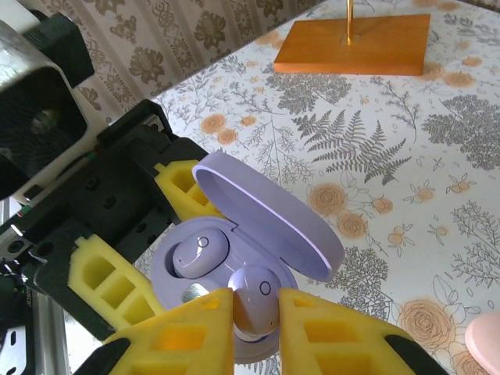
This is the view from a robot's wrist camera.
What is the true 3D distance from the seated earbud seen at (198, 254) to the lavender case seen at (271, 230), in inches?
1.1
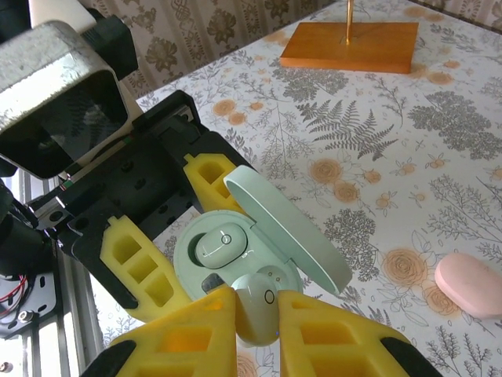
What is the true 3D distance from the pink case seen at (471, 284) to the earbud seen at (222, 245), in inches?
9.9
